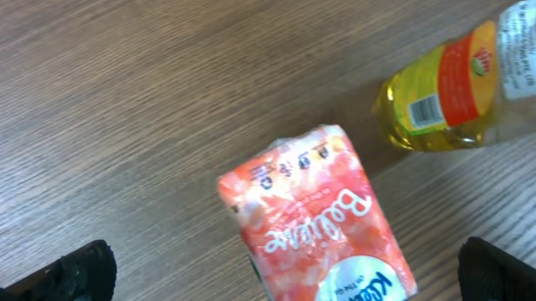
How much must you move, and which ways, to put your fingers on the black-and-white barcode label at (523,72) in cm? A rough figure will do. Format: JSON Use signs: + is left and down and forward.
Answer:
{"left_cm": -9, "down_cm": -4, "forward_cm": 5}
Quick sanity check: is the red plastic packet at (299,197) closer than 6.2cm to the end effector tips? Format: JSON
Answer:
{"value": true}
